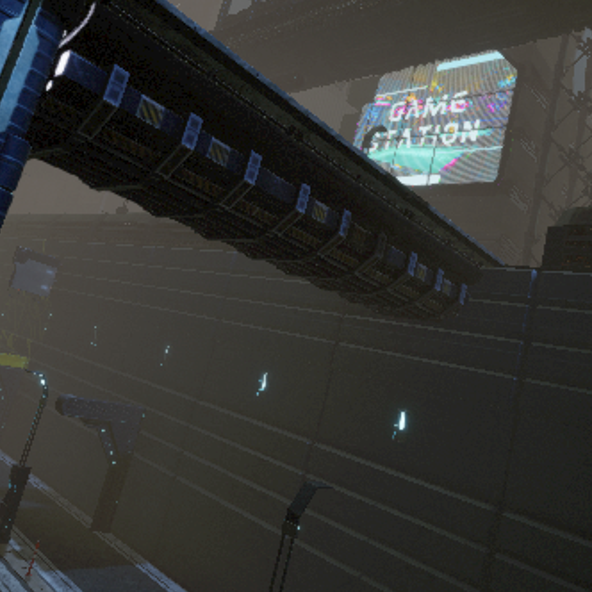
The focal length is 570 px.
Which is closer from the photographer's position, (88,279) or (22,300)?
(88,279)

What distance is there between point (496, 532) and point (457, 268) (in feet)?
21.2

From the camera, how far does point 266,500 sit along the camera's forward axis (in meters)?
18.7

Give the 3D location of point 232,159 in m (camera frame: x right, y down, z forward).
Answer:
(-1.06, -2.30, 9.32)

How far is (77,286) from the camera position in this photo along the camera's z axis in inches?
1221

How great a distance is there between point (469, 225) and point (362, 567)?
18.3 metres

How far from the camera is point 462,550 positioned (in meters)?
14.4

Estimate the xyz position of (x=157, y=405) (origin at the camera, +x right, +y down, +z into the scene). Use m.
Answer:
(-5.64, 4.35, 23.63)

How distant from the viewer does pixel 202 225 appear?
11.4 m

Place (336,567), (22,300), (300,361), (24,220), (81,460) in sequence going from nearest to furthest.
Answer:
(336,567), (300,361), (81,460), (22,300), (24,220)

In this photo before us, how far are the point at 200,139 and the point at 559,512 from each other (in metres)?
11.4

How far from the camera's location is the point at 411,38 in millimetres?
24500

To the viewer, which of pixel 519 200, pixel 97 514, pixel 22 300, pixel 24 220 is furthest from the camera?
pixel 24 220

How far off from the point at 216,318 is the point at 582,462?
46.0 ft

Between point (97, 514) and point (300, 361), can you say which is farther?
point (97, 514)

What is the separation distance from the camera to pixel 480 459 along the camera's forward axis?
1481 centimetres

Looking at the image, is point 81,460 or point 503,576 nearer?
point 503,576

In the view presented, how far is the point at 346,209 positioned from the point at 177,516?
48.5 feet

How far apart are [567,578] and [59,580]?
47.4 feet

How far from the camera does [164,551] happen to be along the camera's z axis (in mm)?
21409

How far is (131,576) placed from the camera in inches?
785

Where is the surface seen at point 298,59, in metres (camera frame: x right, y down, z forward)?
(0.12, -12.25, 28.51)

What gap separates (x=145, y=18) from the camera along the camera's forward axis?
7.90 meters
